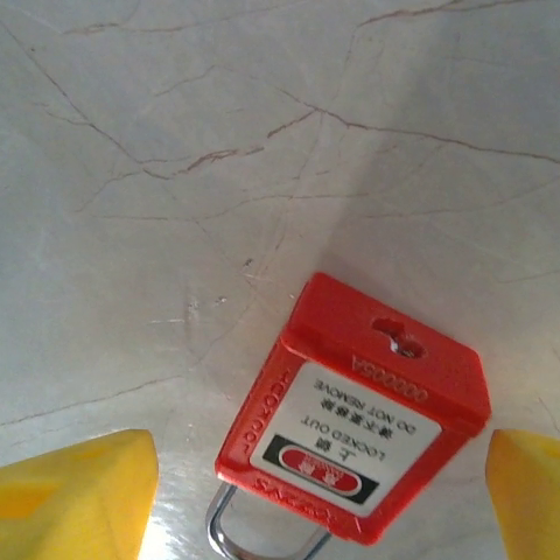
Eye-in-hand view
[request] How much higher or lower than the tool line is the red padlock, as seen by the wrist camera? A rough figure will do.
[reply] Jog 13 millimetres up.
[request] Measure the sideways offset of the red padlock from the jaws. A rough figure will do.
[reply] Around 6 millimetres to the right.
